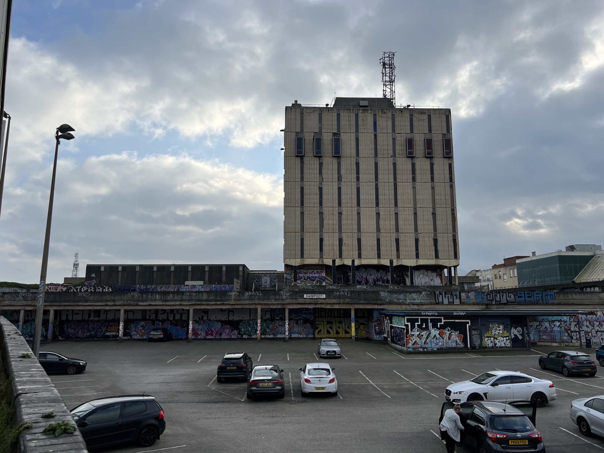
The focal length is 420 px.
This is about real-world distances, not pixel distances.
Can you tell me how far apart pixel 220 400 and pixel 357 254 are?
4816 cm

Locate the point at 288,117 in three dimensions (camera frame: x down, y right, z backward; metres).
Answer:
(-17.65, -2.12, -68.00)

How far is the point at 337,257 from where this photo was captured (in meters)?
65.2

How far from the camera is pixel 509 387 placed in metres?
17.6

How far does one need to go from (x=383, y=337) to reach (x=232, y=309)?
56.5ft

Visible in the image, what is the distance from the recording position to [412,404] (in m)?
18.0

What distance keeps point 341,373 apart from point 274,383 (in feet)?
28.5

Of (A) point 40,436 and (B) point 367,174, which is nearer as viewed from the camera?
(A) point 40,436

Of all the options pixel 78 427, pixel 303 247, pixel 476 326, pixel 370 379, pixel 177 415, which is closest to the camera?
pixel 78 427

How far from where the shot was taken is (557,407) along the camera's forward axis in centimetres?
1748

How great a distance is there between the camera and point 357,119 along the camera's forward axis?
68.3 meters

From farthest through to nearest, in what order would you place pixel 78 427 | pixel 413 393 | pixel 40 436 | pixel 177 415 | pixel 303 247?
pixel 303 247 > pixel 413 393 > pixel 177 415 > pixel 78 427 > pixel 40 436

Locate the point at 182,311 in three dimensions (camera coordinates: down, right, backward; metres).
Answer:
(9.82, -13.71, -48.41)

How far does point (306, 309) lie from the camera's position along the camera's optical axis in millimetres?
48562

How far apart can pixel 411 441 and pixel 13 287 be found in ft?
219

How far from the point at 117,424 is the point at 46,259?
373 inches

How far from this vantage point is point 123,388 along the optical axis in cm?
2155

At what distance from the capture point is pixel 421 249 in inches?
2606

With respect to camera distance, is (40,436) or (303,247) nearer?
(40,436)

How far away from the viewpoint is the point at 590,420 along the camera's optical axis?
43.4ft

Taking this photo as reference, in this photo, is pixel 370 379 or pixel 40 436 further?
pixel 370 379

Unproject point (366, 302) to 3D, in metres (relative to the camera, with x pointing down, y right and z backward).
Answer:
(8.18, 6.94, -45.03)

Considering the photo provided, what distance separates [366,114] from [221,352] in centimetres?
4649
